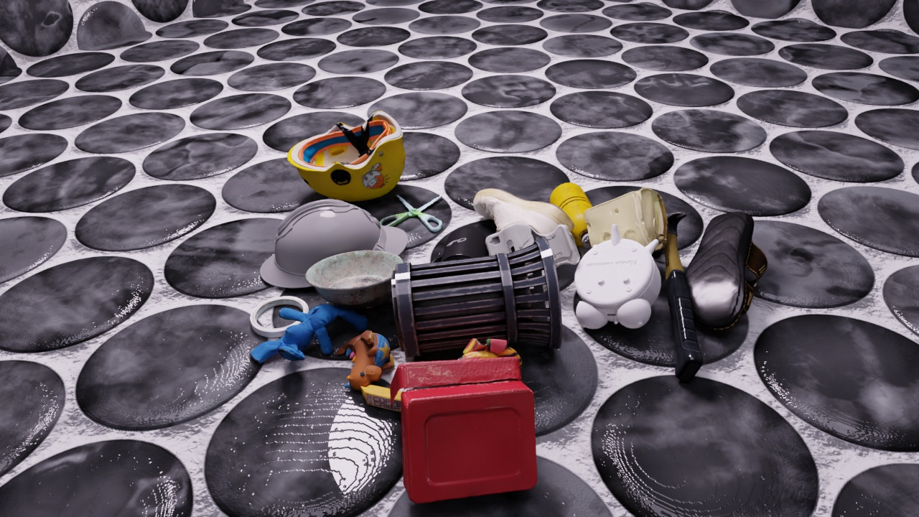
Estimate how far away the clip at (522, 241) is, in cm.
109.2
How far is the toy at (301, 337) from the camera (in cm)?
99.2
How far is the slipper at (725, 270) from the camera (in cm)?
108.0
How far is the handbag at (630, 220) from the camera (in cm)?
112.4
